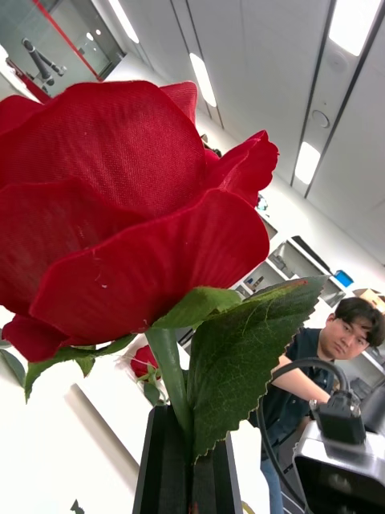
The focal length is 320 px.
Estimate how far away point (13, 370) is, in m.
0.485
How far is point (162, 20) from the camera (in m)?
4.392
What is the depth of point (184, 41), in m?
4.386
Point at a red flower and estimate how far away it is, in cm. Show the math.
Location: (139, 363)
Endpoints: (137, 350), (148, 372)
Apparent size = sqrt((148 - 137)^2 + (372 - 350)^2) = 25 px
Real size: about 5.5 cm
Depth = focal length * real size / apparent size = 320 * 5.5 / 25 = 70.4 cm
